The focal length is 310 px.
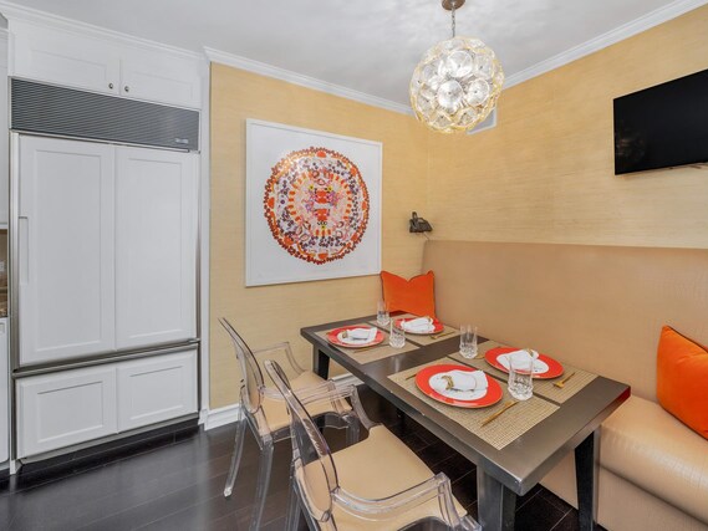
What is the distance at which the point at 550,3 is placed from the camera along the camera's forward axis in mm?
1691

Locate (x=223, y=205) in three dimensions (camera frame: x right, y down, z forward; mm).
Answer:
(-915, -417, 2165)

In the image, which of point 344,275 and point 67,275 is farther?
point 344,275

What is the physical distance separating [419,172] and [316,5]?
174cm

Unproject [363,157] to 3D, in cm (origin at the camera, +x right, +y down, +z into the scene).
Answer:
(8, -95, 275)

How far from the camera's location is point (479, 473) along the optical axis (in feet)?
3.10

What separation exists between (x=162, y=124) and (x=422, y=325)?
6.92 ft

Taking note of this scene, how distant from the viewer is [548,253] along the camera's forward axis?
210 centimetres

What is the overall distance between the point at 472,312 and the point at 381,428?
1.39 metres

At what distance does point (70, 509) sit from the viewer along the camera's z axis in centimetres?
149

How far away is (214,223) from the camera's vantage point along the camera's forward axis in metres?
2.14

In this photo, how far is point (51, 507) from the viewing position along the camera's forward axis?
149 cm

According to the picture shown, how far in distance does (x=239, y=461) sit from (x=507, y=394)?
143 centimetres

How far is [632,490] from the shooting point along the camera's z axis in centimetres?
137

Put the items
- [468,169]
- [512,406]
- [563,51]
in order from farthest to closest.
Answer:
[468,169] → [563,51] → [512,406]

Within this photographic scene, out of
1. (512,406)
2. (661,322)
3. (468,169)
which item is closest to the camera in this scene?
(512,406)

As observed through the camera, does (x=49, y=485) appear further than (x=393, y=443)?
Yes

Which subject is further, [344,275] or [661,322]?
[344,275]

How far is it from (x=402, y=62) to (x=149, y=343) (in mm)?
2596

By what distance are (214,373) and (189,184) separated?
4.35 ft

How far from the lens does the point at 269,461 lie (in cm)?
138

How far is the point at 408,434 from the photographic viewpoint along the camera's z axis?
6.96ft

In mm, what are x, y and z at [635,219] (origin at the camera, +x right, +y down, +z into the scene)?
(1640, -269, 1881)
